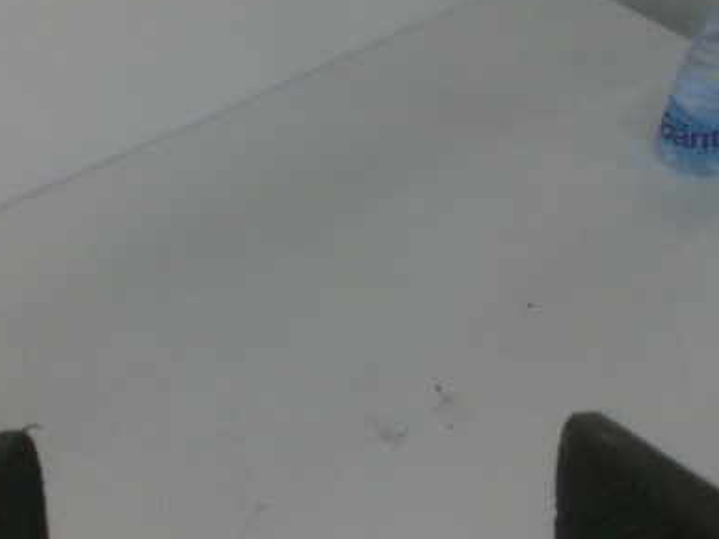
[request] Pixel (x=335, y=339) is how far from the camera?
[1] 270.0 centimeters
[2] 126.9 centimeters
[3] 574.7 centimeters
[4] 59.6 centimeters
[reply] [4] 59.6 centimeters
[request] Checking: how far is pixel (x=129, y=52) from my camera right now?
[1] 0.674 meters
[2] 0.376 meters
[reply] [1] 0.674 meters
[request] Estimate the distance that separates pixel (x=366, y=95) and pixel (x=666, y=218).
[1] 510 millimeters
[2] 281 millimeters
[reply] [2] 281 millimeters
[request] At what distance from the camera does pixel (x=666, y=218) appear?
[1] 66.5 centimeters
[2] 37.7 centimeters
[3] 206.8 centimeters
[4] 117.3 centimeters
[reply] [1] 66.5 centimeters
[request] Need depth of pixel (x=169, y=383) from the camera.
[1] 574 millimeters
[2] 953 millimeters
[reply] [1] 574 millimeters
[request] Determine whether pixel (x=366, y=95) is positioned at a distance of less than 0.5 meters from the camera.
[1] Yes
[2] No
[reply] [2] No
